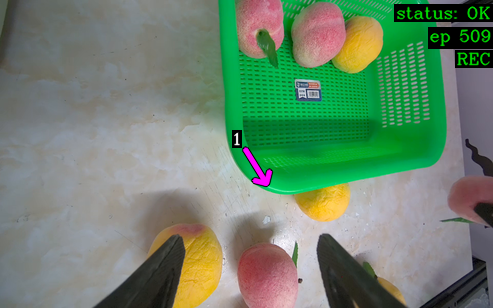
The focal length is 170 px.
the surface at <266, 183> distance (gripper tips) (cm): 7
